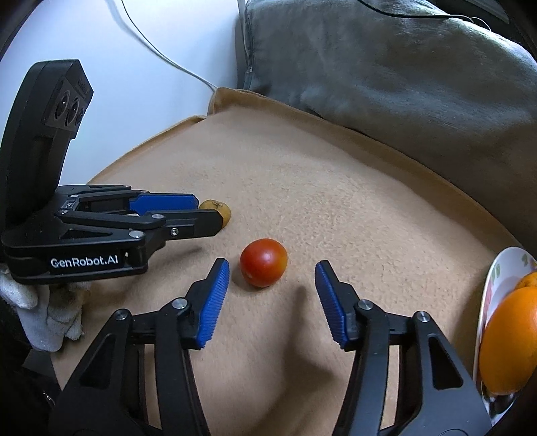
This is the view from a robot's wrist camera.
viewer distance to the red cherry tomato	125 mm
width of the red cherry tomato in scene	32 mm
